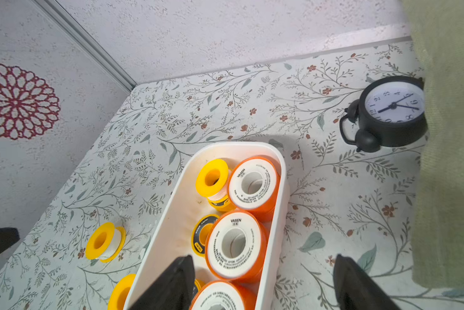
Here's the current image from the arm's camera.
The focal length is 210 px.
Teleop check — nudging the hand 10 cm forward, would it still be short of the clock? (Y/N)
Y
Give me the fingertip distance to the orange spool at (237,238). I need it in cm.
17.5 cm
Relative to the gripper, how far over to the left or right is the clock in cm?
right 17.0 cm
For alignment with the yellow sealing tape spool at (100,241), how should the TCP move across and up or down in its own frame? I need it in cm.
left 29.2 cm and down 21.4 cm
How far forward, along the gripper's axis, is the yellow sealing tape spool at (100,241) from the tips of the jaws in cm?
20.1 cm
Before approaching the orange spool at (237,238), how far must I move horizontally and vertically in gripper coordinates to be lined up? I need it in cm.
left 3.3 cm and down 11.9 cm
